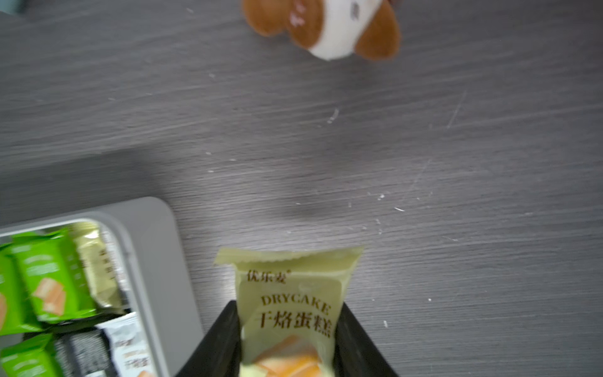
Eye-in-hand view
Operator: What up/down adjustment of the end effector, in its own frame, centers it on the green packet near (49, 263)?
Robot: 35 millimetres down
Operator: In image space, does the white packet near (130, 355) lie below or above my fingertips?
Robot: Below
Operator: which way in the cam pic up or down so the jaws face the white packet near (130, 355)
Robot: Down
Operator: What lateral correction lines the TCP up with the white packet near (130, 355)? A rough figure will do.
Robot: 136 millimetres to the left
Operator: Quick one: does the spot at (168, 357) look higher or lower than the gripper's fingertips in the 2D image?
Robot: Lower
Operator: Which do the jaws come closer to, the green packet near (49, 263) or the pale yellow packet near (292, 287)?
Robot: The pale yellow packet
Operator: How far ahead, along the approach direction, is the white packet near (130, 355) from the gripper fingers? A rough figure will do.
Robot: 36 millimetres
